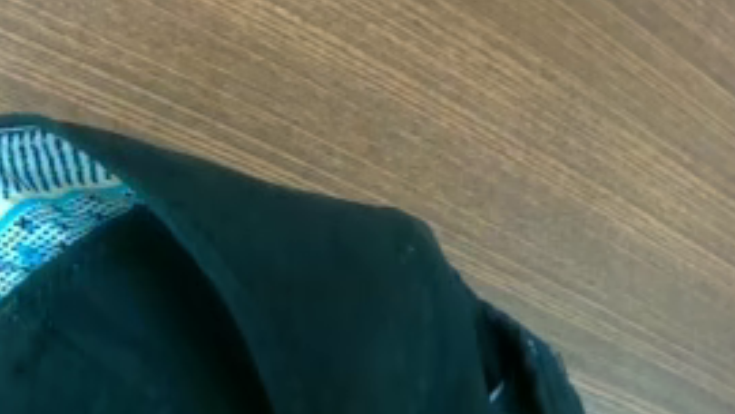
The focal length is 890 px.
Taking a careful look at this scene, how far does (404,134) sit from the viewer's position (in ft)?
0.90

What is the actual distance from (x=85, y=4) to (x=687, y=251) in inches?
9.10

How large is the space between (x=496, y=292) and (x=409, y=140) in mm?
56

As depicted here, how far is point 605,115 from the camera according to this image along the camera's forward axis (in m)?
0.32

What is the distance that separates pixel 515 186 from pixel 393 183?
1.92 inches

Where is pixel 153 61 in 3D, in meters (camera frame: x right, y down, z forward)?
(-0.057, -0.039, 0.234)

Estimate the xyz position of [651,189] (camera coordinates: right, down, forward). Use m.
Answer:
(0.105, -0.007, 0.329)

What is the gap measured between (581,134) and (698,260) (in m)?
0.07

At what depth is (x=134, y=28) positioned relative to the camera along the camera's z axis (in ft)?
0.76

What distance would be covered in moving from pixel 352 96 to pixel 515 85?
6.6 cm

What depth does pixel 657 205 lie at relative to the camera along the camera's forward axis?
1.082 feet

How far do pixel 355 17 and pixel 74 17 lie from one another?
8.5 centimetres

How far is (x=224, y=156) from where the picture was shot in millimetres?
238

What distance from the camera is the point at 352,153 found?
26.2cm

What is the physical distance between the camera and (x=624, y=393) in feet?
1.00

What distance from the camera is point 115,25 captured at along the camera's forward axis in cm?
23.0

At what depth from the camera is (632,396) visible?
1.008ft

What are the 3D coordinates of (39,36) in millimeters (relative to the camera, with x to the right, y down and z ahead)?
(-82, -42, 219)
